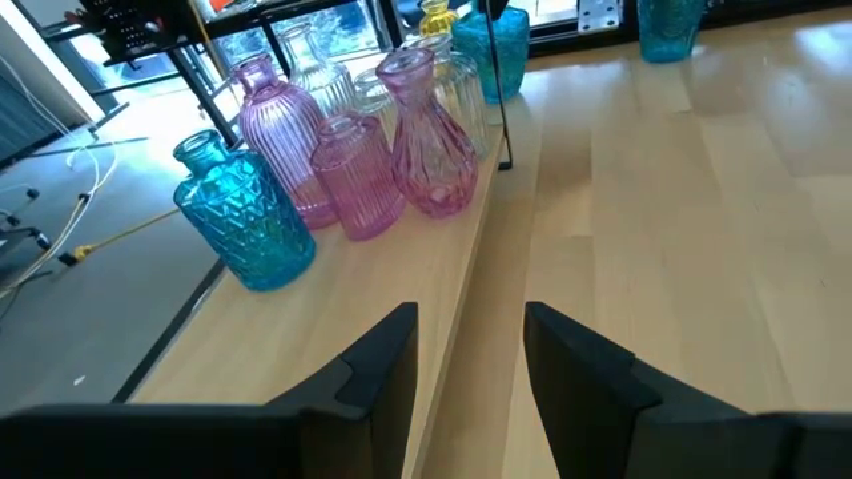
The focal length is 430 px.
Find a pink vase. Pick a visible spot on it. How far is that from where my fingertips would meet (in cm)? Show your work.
Where the fingertips would meet: at (469, 319), depth: about 11.0 cm
Pink vase: at (350, 160), depth: about 29.7 cm
Forward = object depth - fingertip depth = 29.7 - 11.0 = 18.7 cm
Right of the fingertips: about -6.5 cm
Down from the fingertips: about -7.7 cm
Straight-line distance = sqrt(forward^2 + right^2 + down^2) = sqrt(18.7^2 + (-6.5)^2 + (-7.7)^2) = 21.2 cm
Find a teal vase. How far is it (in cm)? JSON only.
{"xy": [513, 25], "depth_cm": 46.2}
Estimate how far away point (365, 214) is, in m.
0.32
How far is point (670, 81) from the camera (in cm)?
46.1
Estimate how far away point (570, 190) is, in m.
0.37
